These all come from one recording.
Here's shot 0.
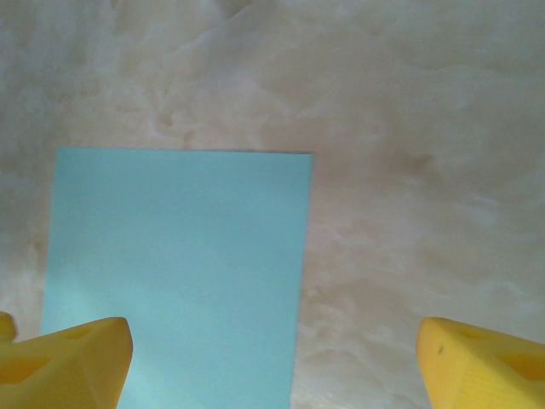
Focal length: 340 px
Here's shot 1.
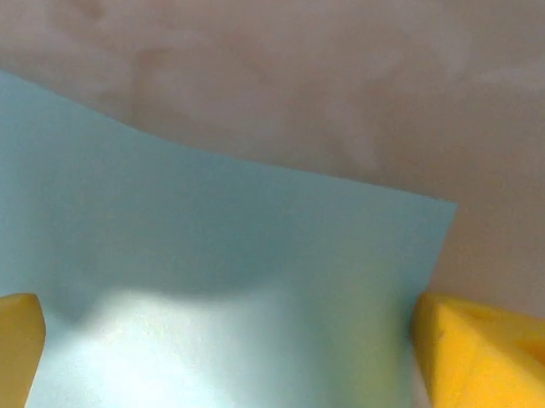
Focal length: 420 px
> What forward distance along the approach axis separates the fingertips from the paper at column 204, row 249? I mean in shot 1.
0.011 meters.
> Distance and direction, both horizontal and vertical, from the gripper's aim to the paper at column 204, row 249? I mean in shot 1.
Left: 0.006 meters, then up: 0.010 meters.
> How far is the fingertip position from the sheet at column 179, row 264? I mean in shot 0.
0.130 meters.
